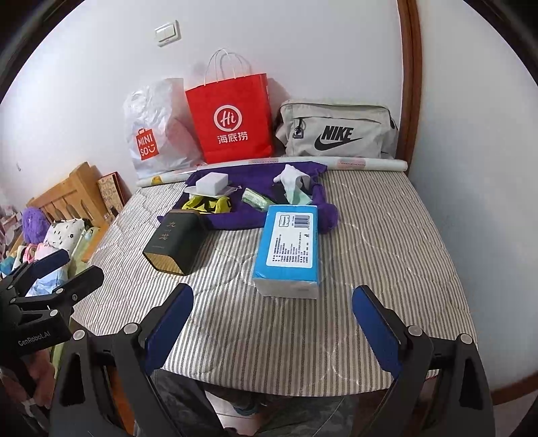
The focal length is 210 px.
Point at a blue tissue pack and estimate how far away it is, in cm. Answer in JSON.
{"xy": [291, 245], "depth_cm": 30.5}
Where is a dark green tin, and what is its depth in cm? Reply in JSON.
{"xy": [175, 240], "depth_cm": 33.7}
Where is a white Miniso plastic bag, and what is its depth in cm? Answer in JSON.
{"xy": [151, 131], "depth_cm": 50.5}
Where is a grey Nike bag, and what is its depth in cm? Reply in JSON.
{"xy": [336, 131], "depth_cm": 51.3}
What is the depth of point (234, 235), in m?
0.418
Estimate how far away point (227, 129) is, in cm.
56.2
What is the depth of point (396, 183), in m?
0.494
